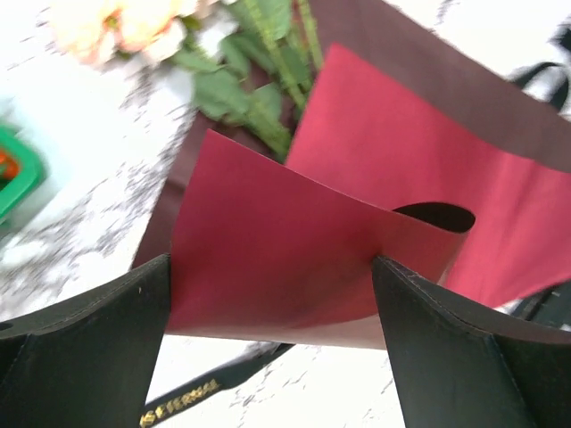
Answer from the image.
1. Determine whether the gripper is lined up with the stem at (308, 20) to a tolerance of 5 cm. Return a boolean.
true
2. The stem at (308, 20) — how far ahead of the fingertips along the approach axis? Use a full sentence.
The forward distance from the fingertips along the approach axis to the stem at (308, 20) is 0.233 m.
